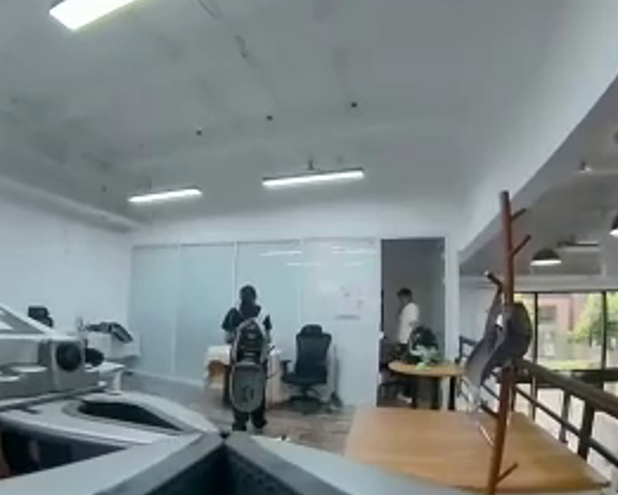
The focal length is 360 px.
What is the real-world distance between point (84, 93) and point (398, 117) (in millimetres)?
3722

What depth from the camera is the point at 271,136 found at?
15.171 ft

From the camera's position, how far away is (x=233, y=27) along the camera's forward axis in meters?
2.79

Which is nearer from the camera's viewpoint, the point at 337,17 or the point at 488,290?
the point at 337,17

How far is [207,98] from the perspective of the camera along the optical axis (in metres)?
3.82

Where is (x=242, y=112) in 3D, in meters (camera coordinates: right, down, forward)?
(-0.768, -1.664, 4.218)

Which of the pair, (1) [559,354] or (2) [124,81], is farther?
(1) [559,354]

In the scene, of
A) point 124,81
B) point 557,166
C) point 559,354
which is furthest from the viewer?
point 559,354

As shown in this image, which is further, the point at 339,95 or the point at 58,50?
the point at 339,95

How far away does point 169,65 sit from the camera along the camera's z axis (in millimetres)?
3166

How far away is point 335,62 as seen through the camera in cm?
337.6

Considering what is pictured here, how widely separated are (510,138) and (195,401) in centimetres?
438.2

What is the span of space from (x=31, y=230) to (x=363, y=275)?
475.4 centimetres

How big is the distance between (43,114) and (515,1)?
4917 millimetres

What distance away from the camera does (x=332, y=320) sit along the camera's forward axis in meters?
4.98

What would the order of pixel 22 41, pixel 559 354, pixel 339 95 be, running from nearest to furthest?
pixel 22 41 → pixel 339 95 → pixel 559 354

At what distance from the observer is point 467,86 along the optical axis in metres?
3.77

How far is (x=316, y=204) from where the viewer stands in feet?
17.39

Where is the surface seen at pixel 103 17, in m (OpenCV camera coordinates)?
(-1.607, -1.954, 2.379)

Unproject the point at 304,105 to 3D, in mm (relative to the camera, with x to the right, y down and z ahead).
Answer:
(-19, -1669, 4127)

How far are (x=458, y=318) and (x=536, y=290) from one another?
283.9cm

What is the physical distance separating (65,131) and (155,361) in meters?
3.89

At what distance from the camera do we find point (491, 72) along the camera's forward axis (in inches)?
133.66
